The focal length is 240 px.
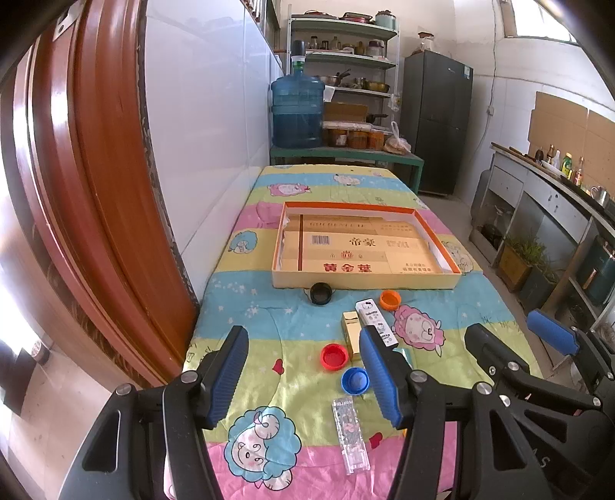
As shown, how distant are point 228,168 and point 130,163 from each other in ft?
0.993

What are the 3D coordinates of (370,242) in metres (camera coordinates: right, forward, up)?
(0.121, 0.422, 0.049)

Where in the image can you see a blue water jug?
(297, 112)

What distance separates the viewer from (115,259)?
162 millimetres

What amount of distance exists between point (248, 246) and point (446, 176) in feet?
7.645

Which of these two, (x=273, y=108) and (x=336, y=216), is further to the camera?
(x=273, y=108)

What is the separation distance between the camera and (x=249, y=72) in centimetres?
50.4

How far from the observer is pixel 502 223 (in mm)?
1167

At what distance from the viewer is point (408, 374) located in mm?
76

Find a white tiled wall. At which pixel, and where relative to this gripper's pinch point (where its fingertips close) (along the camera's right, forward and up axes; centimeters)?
(208,135), offset (-15.7, 18.7, 25.2)

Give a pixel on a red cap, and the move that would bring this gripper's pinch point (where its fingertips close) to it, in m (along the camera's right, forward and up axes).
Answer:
[334, 356], offset (0.035, 0.126, -0.065)

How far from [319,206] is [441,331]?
345 millimetres

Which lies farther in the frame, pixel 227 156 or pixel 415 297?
pixel 227 156

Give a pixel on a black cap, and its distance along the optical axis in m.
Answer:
[320, 292], 0.321 m

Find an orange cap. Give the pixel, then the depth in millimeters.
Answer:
(390,299), 318 millimeters

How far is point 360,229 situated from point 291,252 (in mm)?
159

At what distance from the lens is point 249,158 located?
62.0cm

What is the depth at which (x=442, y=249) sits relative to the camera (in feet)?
1.243

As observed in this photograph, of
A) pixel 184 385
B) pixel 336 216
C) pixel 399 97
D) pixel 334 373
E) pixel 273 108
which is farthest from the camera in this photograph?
pixel 399 97

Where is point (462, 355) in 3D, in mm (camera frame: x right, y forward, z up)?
(208, 244, -113)

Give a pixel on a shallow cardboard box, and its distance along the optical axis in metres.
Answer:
(365,277), 0.322 metres

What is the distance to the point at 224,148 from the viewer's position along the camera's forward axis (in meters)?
0.401

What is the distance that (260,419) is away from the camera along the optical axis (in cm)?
19.6
